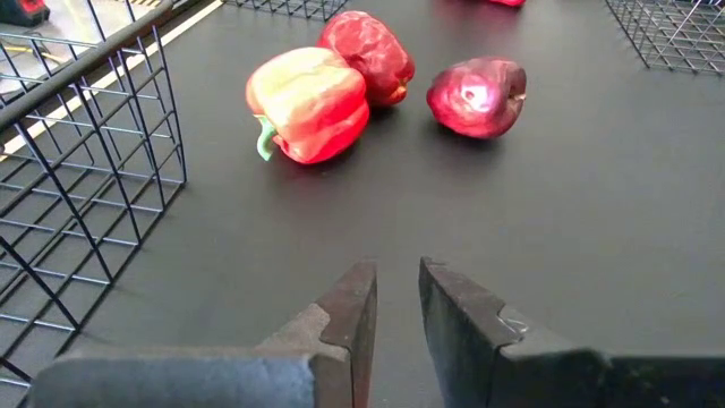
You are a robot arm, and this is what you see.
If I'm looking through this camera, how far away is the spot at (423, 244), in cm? I'd estimate 24.2 centimetres.
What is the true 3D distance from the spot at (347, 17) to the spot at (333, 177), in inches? Roughly 5.5 inches.
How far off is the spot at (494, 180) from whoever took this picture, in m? The depth is 0.278 metres.
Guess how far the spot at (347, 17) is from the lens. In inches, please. About 12.1 inches from the camera.
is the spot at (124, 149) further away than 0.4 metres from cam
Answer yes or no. No
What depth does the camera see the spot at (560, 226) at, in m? It's roughly 0.252 metres from the lens.
